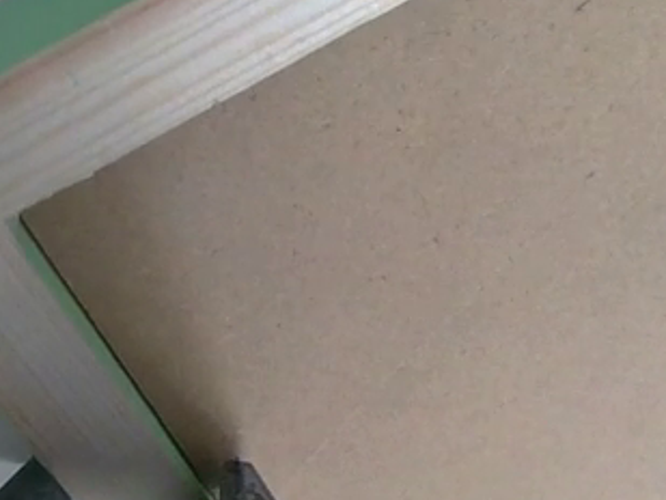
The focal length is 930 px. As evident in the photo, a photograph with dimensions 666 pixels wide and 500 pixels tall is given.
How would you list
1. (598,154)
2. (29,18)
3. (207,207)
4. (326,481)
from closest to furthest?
(29,18)
(207,207)
(598,154)
(326,481)

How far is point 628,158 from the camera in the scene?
0.146m

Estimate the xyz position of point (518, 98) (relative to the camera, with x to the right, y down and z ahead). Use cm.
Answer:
(2.4, -2.0, 13.2)

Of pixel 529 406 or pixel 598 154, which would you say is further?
pixel 529 406

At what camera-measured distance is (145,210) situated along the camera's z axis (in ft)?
0.392

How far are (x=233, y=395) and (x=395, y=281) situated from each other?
31mm

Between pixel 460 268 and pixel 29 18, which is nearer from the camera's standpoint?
pixel 29 18

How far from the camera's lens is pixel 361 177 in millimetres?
129

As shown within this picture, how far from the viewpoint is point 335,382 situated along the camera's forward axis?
150mm

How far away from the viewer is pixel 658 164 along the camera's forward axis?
0.489ft

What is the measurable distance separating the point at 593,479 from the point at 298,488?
0.217 feet

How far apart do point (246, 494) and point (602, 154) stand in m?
0.072

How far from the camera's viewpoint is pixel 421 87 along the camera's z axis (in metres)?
0.125

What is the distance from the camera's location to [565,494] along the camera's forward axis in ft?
0.629

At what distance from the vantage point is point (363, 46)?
118 mm

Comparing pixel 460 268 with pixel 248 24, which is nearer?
pixel 248 24

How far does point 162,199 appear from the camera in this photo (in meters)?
0.120

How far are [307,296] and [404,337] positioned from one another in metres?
0.020

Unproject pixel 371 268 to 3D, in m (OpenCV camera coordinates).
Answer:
(0.005, 0.003, 0.139)

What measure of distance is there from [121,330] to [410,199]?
0.045 m

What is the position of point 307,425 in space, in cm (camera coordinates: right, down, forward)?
(-0.5, 2.9, 15.3)

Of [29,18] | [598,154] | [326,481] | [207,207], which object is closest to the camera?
[29,18]

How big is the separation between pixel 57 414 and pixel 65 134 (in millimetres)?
44
